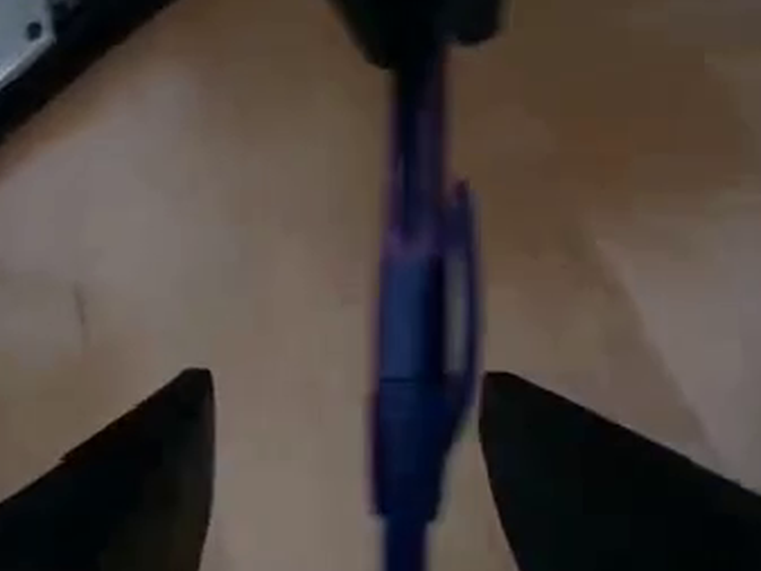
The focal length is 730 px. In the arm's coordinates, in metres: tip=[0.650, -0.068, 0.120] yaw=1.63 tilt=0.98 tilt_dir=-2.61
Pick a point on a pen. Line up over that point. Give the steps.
Pen: pixel (418, 348)
Going straight down, the gripper lands at: (359, 412)
Gap right in the picture ≈ 0.011 m
Gap up in the picture ≈ 0.007 m
Picture right, in the arm's axes = (cos(yaw), sin(yaw)) = (cos(1.63), sin(1.63)) = (-0.059, 0.998)
Picture up, in the arm's axes = (-sin(yaw), cos(yaw)) = (-0.998, -0.059)
Move = gap right · picture right + gap up · picture up = 0.011 · (-0.059, 0.998) + 0.007 · (-0.998, -0.059) = (-0.008, 0.011) m
Target = tip + move = (0.650, -0.068) + (-0.008, 0.011) = (0.642, -0.057) m
Length of the move = √((-0.008)² + 0.011²) = 0.014 m
Lined up already (within 0.02 m)? 0.014 < 0.02, so yes
